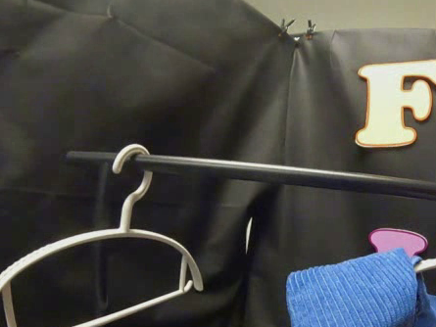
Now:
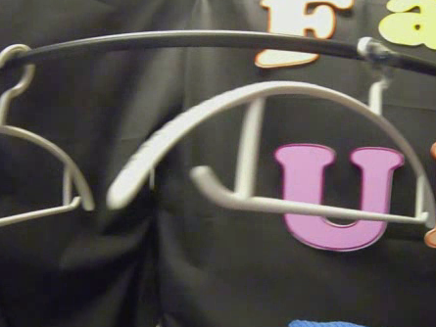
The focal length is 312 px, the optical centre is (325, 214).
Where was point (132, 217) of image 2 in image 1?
[226, 278]
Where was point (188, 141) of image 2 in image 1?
[287, 211]
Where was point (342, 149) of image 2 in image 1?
[434, 237]
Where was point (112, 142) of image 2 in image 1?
[215, 206]
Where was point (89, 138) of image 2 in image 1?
[194, 203]
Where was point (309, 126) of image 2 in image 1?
[403, 212]
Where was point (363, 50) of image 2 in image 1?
out of view
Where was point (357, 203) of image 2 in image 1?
out of view
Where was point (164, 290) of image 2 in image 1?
out of view
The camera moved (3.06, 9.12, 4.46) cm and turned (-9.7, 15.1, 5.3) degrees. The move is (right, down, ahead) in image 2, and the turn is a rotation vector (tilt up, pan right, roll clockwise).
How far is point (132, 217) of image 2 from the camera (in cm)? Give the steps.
Match in image 1: (226, 278)
Lens distortion: too large to triangulate
Depth by eye ≈ 70.6 cm
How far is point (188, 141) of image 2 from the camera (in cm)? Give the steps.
Match in image 1: (287, 211)
Lens distortion: too large to triangulate
Depth by eye ≈ 78.6 cm
